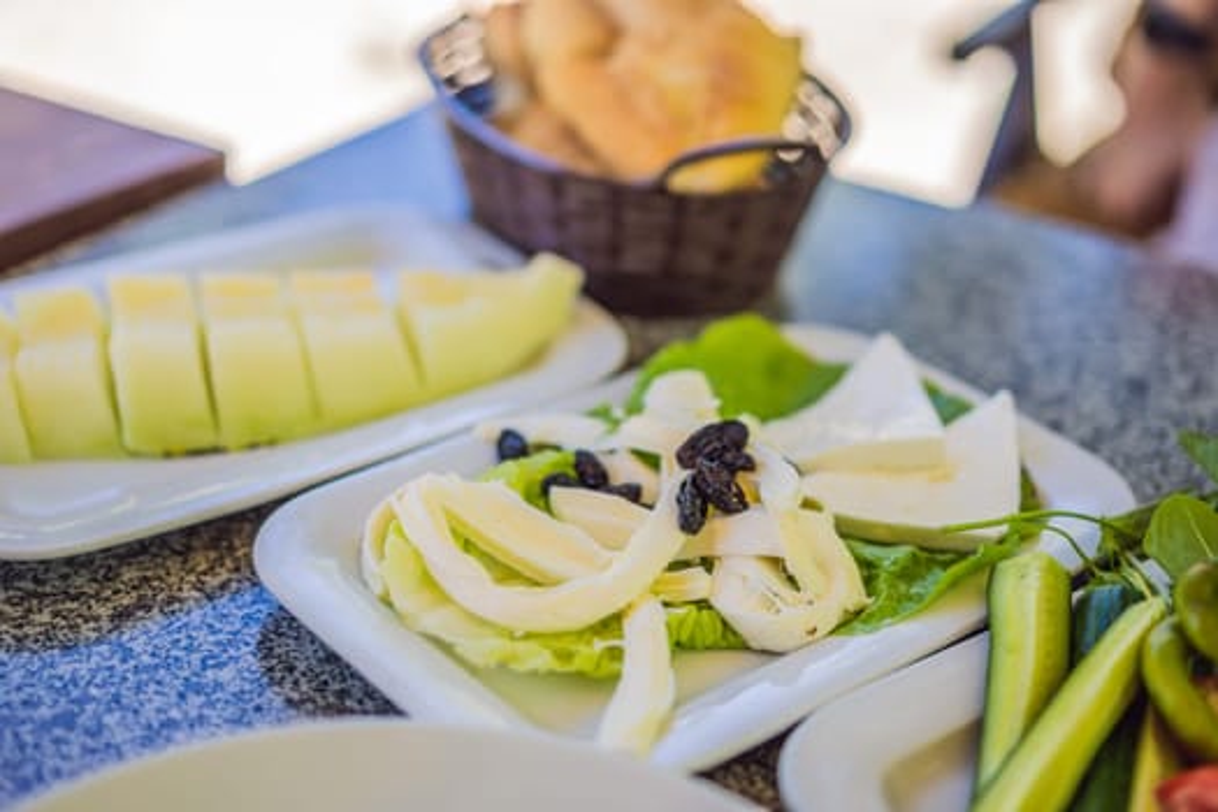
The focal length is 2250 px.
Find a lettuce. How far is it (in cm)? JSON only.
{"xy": [486, 634], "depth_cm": 61.7}
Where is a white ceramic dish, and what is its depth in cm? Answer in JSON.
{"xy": [576, 701], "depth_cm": 62.1}
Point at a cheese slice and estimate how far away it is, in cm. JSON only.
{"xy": [933, 488], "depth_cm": 69.2}
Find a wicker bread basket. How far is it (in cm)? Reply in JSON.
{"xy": [634, 216], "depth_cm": 80.4}
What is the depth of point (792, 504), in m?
0.652
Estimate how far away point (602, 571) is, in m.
0.634
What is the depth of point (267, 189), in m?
0.931
